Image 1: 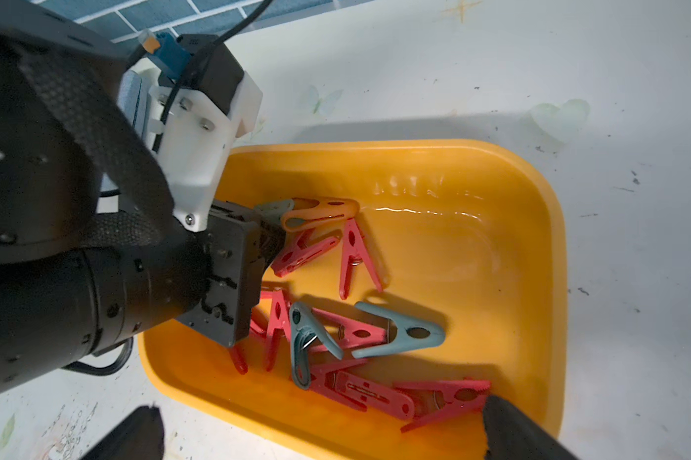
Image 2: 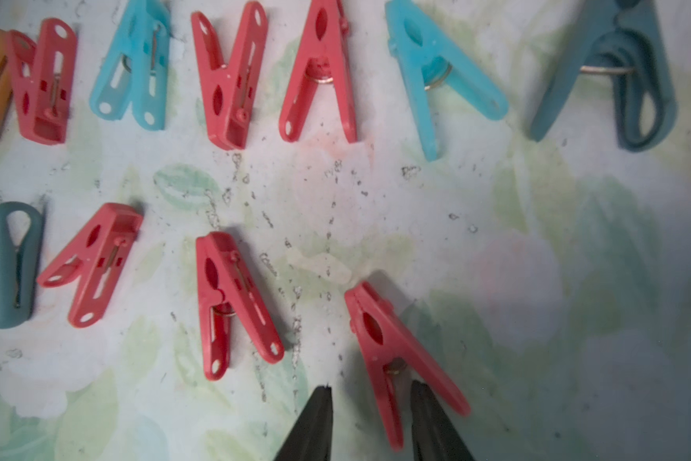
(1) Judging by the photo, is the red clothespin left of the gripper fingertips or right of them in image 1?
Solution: Right.
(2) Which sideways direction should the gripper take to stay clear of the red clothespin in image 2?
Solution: Right.
